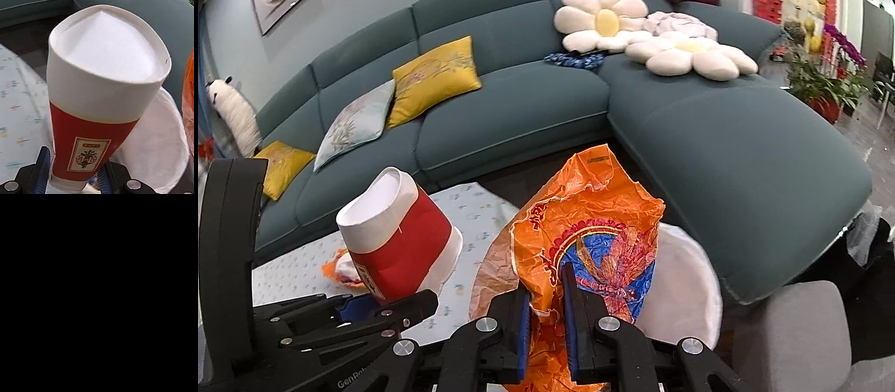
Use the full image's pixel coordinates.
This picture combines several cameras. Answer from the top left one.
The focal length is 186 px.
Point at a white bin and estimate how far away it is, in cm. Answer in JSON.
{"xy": [158, 147], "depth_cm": 36.8}
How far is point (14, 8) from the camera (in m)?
0.70
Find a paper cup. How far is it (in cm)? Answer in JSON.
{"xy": [101, 93], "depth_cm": 5.5}
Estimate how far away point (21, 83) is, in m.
0.34
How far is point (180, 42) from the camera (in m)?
0.57
